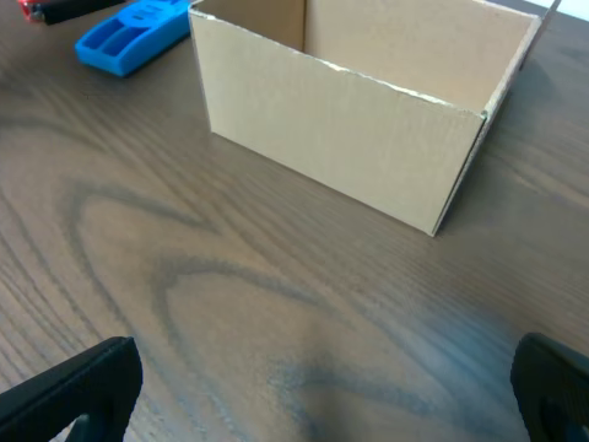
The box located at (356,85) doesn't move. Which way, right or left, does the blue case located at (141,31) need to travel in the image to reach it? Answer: Right.
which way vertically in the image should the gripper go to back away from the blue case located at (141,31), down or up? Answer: Down.
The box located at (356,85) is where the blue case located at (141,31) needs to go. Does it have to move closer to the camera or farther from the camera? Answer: Closer.
